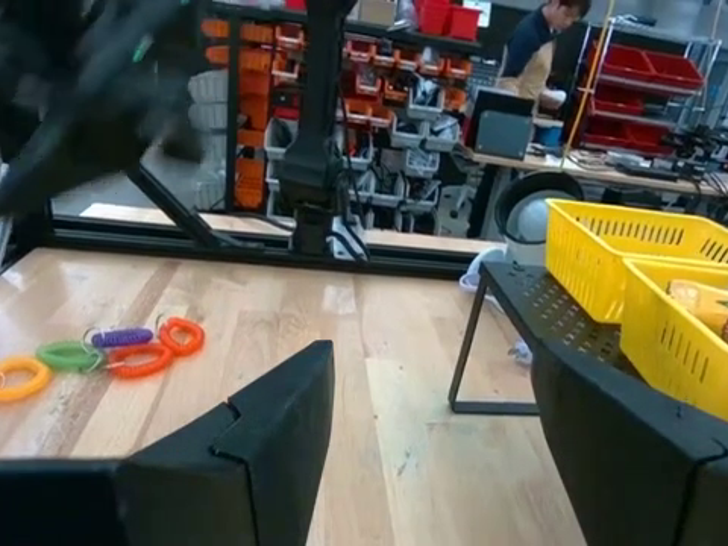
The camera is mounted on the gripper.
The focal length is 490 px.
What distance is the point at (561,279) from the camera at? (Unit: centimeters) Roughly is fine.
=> 37 cm
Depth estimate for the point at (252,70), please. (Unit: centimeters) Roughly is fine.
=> 246 cm
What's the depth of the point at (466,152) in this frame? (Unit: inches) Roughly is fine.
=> 88 in
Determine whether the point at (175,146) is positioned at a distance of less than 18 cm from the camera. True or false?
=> false
